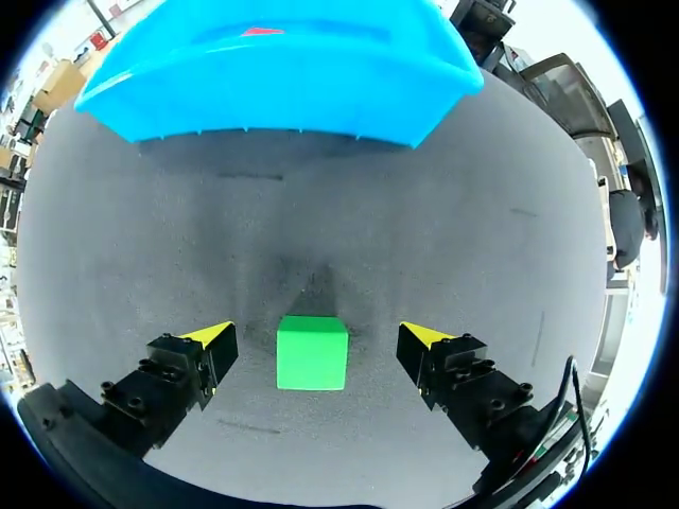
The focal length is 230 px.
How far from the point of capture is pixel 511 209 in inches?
4.92

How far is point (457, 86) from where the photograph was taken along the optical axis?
62 millimetres

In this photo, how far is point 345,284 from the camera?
113 mm

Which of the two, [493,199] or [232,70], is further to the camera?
[493,199]

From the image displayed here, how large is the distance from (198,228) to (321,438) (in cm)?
14.8

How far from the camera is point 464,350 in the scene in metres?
0.064

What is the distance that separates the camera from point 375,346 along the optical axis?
11.1 cm

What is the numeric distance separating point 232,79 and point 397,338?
0.504 feet

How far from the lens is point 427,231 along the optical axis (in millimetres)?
118

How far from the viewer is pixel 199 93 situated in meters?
0.078

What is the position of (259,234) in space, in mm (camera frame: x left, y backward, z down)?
(35, -112, -7)

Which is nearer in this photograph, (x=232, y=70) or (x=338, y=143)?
(x=232, y=70)

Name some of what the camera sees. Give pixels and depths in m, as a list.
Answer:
- green cube (313, 355): 0.081 m

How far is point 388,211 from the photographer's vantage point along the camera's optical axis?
118mm

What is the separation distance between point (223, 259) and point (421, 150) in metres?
0.133

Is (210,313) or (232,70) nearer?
(232,70)

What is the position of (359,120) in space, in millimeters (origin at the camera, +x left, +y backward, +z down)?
(-17, -106, -69)

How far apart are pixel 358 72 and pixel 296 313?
4.53 inches
